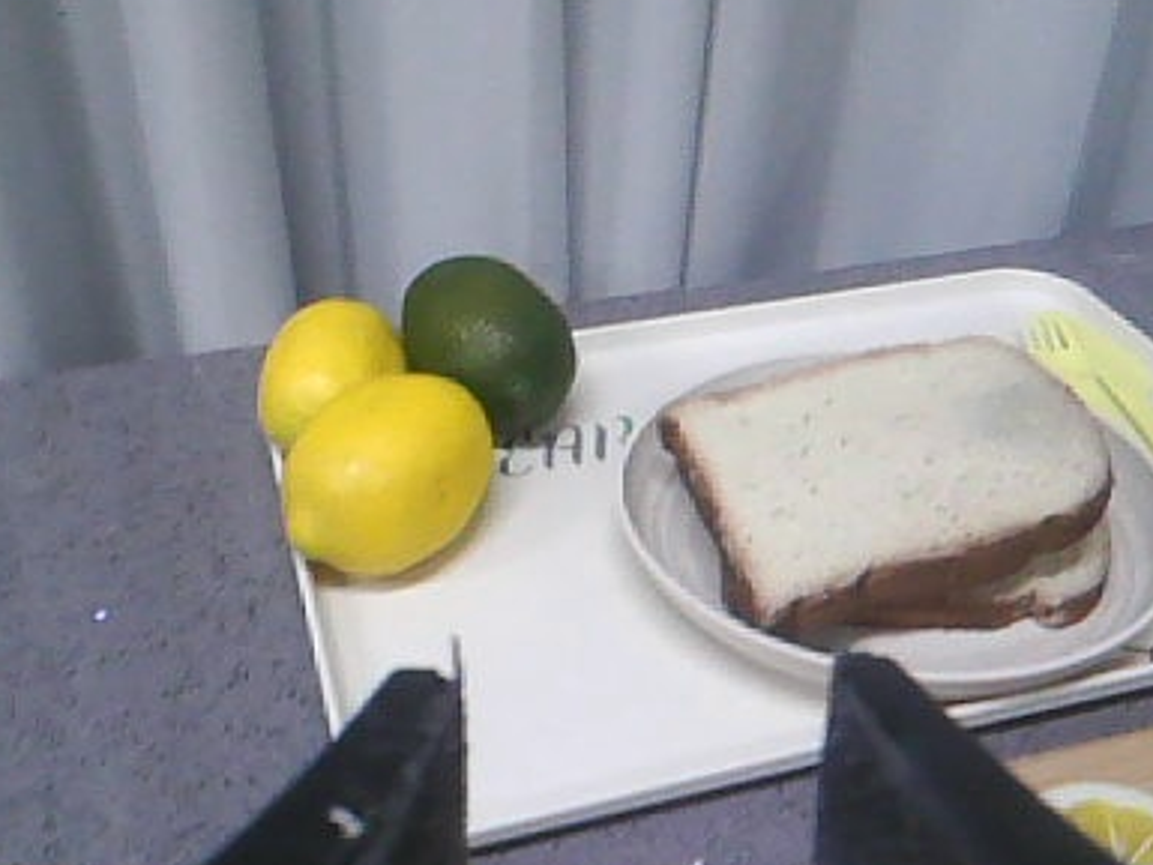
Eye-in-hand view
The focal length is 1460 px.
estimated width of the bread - 134 mm
